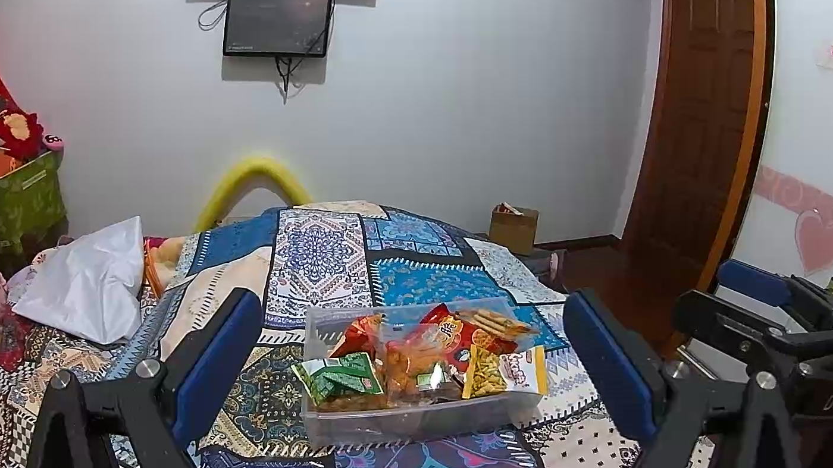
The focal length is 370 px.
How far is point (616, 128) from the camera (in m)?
1.91
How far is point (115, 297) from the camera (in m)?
0.59
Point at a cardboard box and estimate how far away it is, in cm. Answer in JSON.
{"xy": [510, 230], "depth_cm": 150.0}
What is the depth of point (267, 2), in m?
1.12
